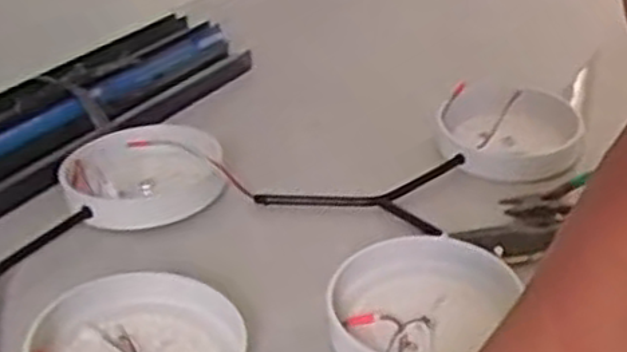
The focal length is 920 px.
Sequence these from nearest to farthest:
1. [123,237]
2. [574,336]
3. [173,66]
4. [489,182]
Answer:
1. [574,336]
2. [123,237]
3. [489,182]
4. [173,66]

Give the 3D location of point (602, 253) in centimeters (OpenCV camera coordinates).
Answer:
(10.8, 2.9, 33.7)

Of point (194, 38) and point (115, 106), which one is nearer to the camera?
point (115, 106)

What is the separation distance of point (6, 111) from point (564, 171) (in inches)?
21.13

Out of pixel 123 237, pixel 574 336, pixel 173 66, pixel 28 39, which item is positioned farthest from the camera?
pixel 28 39

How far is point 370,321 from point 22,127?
38.8cm

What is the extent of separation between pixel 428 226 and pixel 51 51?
918 millimetres

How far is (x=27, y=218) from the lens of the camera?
821 mm

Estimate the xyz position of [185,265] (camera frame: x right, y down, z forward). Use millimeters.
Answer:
(-111, 78, 803)

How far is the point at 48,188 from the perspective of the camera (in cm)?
85.4

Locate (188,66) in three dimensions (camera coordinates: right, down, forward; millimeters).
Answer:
(-139, -122, 1035)

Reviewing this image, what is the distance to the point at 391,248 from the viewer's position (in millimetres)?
725

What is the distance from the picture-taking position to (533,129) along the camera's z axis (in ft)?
3.161

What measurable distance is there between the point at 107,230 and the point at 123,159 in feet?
0.269

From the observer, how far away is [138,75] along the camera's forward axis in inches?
38.25

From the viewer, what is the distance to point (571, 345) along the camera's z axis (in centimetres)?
34.3

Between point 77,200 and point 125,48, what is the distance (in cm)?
25.3

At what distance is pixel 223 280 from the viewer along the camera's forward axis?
0.805 meters

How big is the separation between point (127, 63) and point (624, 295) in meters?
0.725

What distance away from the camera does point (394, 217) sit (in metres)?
0.845

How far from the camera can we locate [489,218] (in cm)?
84.2

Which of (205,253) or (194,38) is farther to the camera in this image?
(194,38)

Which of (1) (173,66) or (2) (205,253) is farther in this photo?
(1) (173,66)
